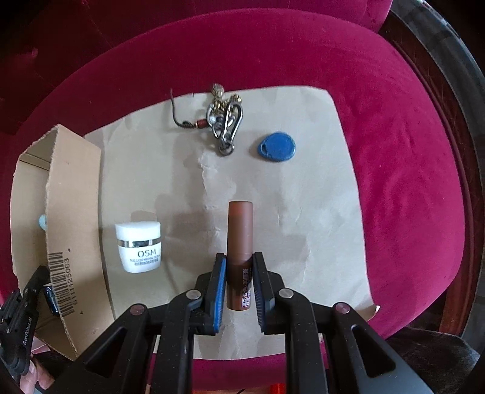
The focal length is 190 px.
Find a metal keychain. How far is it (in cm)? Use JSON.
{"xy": [226, 121], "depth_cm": 14.2}
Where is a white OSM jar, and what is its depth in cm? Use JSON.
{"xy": [139, 246], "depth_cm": 11.6}
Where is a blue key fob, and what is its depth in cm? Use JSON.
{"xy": [277, 147], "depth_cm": 14.3}
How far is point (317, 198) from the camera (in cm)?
14.3
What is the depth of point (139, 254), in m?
0.116
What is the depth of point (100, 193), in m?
0.146
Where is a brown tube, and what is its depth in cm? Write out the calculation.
Position in the image: (240, 236)
Edges: (226, 256), (252, 256)
Size in pixels = 252 - 226 = 26 px
Actual size: about 1.6 cm
Depth = focal length * actual size / size in pixels = 190 * 1.6 / 26 = 11.7 cm
